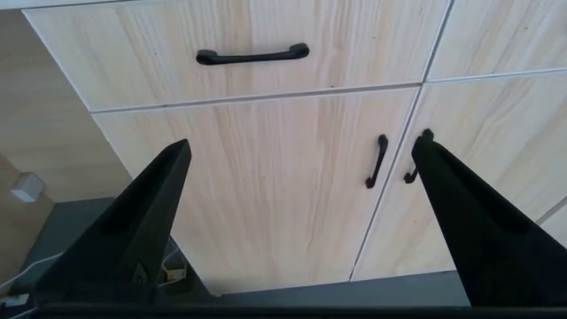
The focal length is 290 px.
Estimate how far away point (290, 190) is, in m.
0.584
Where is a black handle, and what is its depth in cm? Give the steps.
Location: (252, 56)
Edge pixels: (196, 58), (308, 50)
Size in pixels = √((308 − 196)² + (58 − 50)²) = 112 px
True size ≈ 13.8 cm
Distance = focal length × true size / size in pixels = 290 × 13.8 / 112 = 35.7 cm
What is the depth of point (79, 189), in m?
1.230
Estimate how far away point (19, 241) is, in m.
1.134
